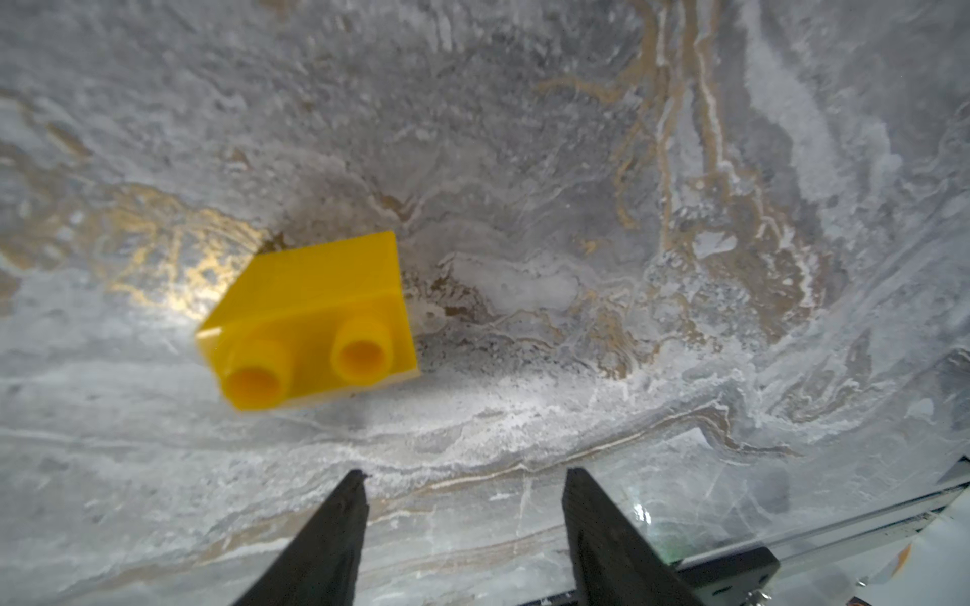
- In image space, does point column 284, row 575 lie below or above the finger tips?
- In the photo, point column 284, row 575 is below the finger tips.
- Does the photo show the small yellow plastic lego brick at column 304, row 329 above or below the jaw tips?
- In the photo, the small yellow plastic lego brick at column 304, row 329 is above the jaw tips.
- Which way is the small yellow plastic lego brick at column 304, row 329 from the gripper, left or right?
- That's left.
